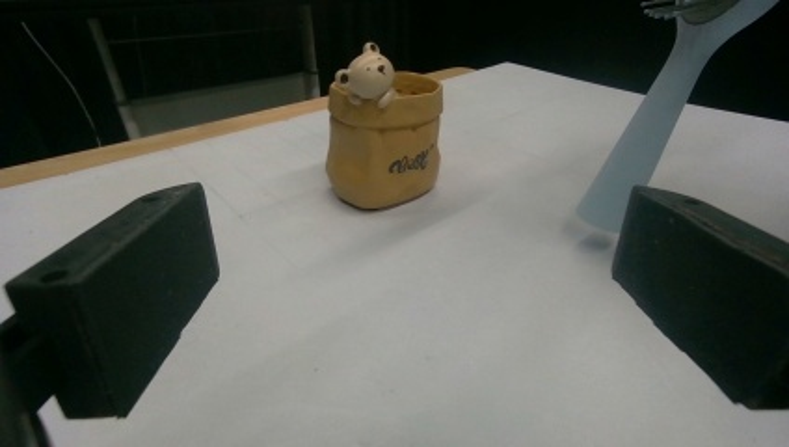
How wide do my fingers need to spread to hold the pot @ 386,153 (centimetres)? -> 7 cm.
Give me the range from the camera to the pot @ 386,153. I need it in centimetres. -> 26 cm.
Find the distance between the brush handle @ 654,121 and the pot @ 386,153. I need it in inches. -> 6 in.
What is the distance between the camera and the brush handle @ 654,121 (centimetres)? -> 21 cm.
